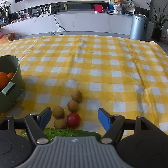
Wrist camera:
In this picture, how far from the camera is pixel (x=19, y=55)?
0.42 m
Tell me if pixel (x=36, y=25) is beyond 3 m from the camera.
No
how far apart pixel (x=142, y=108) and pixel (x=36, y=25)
1.89 m
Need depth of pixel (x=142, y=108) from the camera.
0.24 m
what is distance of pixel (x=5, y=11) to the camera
1.35 m
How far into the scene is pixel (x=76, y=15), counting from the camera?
1.40 m
